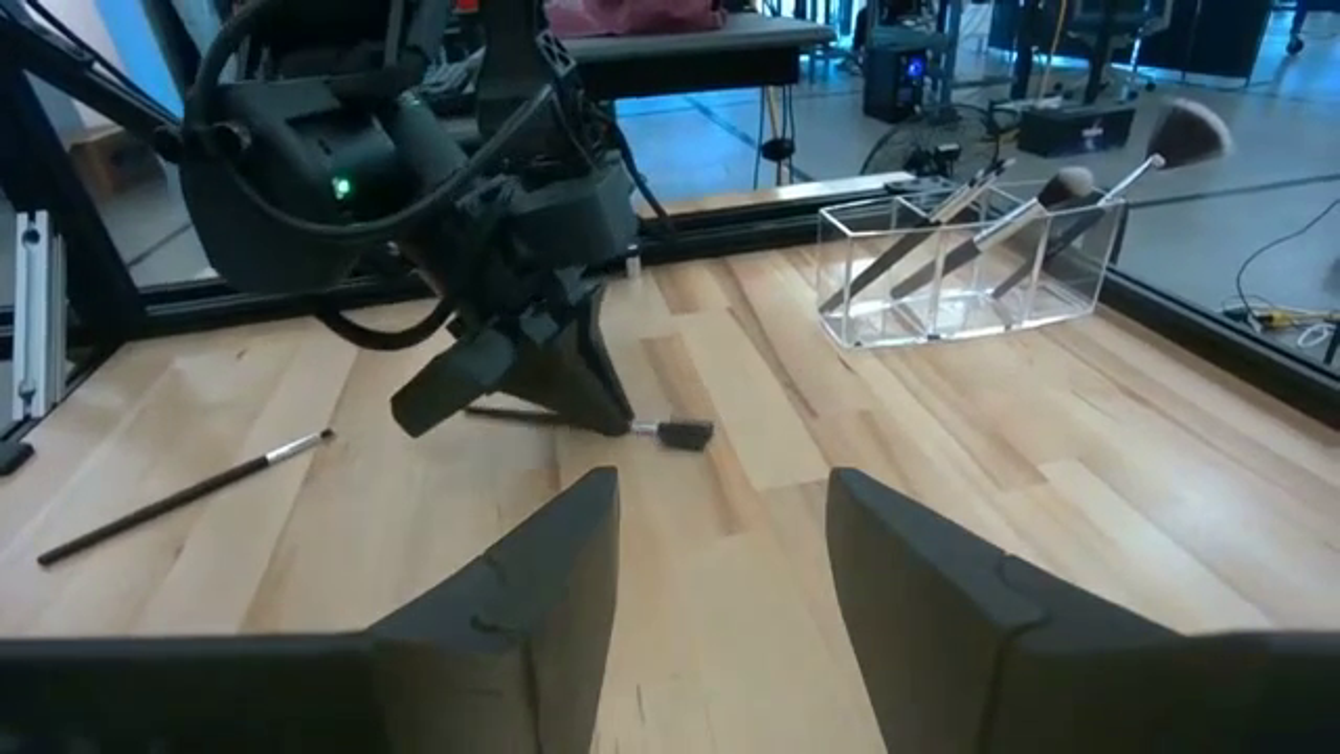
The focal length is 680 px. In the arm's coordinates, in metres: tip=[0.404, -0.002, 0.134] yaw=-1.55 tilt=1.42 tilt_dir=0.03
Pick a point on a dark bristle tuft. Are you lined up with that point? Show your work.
Dark bristle tuft: at (1194, 139)
Going straight down, the gripper lands: below the picture
Error right in the picture ≈ 0.286 m
Error up in the picture ≈ 0.310 m
Picture right, in the arm's axes = (cos(yaw), sin(yaw)) = (cos(-1.55), sin(-1.55)) = (0.021, -1.000)
Picture up, in the arm's axes = (-sin(yaw), cos(yaw)) = (1.000, 0.021)
Move = error right · picture right + error up · picture up = 0.286 · (0.021, -1.000) + 0.310 · (1.000, 0.021) = (0.316, -0.279) m
Goal = tip + move = (0.404, -0.002) + (0.316, -0.279) = (0.720, -0.281) m
Length of the move = √(0.316² + (-0.279)²) = 0.422 m
Lined up (within 0.02 m)? 0.422 ≥ 0.02, so no
